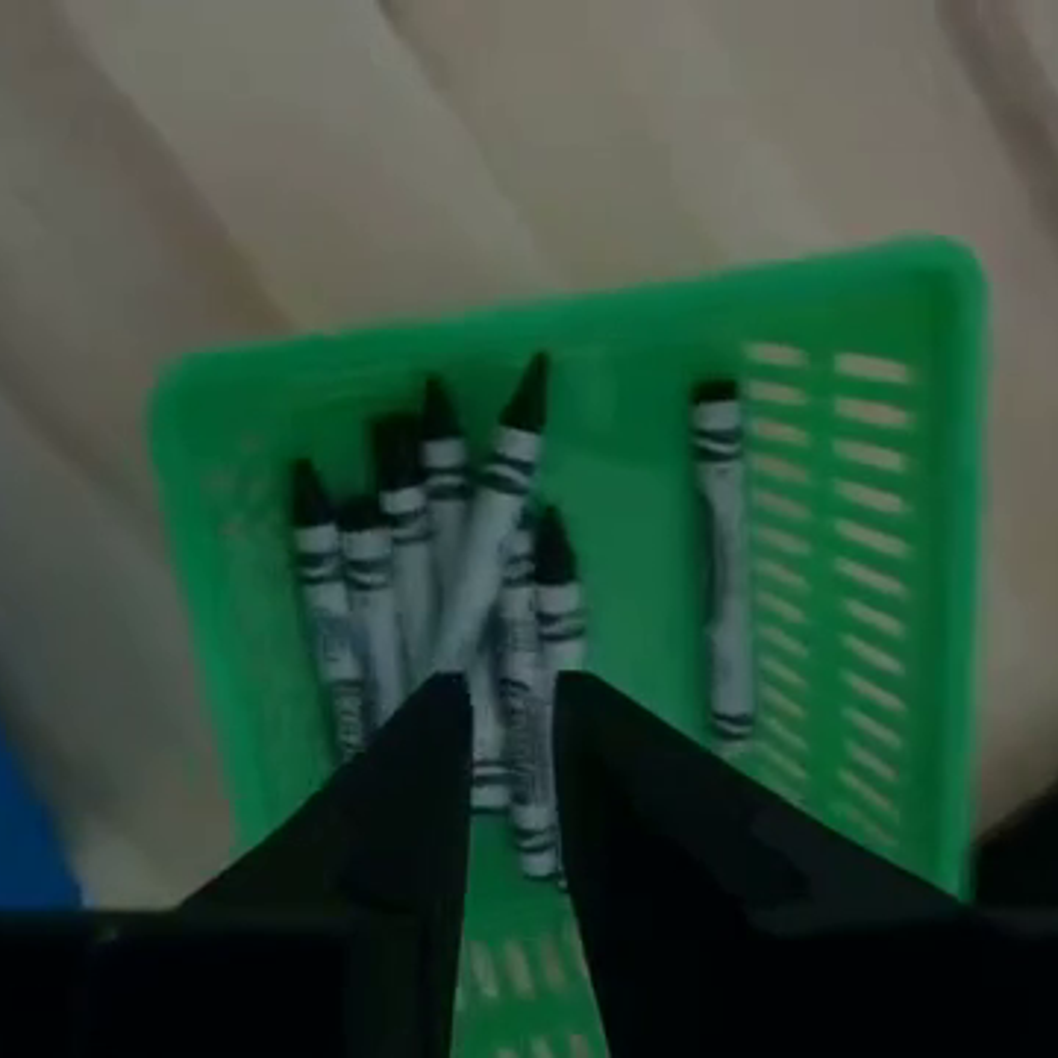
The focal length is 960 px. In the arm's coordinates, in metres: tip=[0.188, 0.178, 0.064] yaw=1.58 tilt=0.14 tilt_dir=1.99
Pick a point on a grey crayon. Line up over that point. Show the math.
Grey crayon: pixel (315, 527)
Going straight down, the gripper lands at: (442, 530)
Gap right in the picture: about -0.023 m
Gap up in the picture: about 0.001 m
Picture right, in the arm's axes = (cos(yaw), sin(yaw)) = (cos(1.58), sin(1.58)) = (-0.009, 1.000)
Picture up, in the arm's axes = (-sin(yaw), cos(yaw)) = (-1.000, -0.009)
Move = gap right * picture right + gap up * picture up = -0.023 * (-0.009, 1.000) + 0.001 * (-1.000, -0.009) = (-0.001, -0.023) m
Goal = tip + move = (0.188, 0.178) + (-0.001, -0.023) = (0.187, 0.155) m
Distance to move = sqrt((-0.001)^2 + (-0.023)^2) = 0.023 m
Lined up before moving (within 0.02 m)? 0.023 >= 0.02, so no
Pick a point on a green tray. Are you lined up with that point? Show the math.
Green tray: pixel (865, 762)
Going straight down, the gripper lands at: (442, 530)
Gap right in the picture: about 0.071 m
Gap up in the picture: about -0.038 m
Picture right, in the arm's axes = (cos(yaw), sin(yaw)) = (cos(1.58), sin(1.58)) = (-0.009, 1.000)
Picture up, in the arm's axes = (-sin(yaw), cos(yaw)) = (-1.000, -0.009)
Move = gap right * picture right + gap up * picture up = 0.071 * (-0.009, 1.000) + (-0.038) * (-1.000, -0.009) = (0.037, 0.071) m
Goal = tip + move = (0.188, 0.178) + (0.037, 0.071) = (0.225, 0.249) m
Distance to move = sqrt(0.037^2 + 0.071^2) = 0.080 m
Lined up (within 0.02 m)? 0.080 >= 0.02, so no
